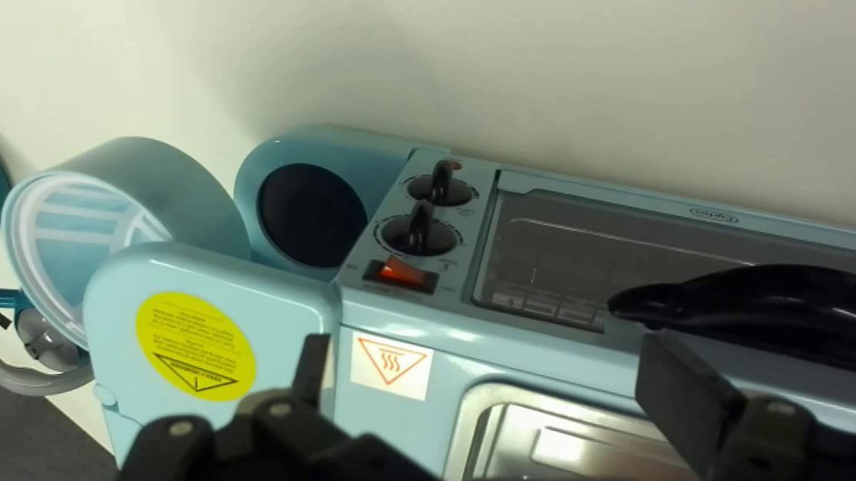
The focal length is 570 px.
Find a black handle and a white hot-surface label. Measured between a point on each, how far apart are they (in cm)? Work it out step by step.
Black handle: at (749, 305), depth: about 22.5 cm
White hot-surface label: at (390, 366), depth: about 24.7 cm
Gap in the image plane: about 14.4 cm
Depth gap = 24.7 - 22.5 = 2.2 cm
Total distance = sqrt(gap in the image plane^2 + depth gap^2) = sqrt(14.4^2 + 2.2^2) = 14.6 cm
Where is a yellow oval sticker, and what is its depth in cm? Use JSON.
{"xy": [196, 346], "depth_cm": 26.3}
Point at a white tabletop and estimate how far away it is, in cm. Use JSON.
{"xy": [571, 93], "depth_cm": 35.3}
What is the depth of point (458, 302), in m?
0.236
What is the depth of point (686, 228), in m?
0.311
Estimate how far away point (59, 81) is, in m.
0.460
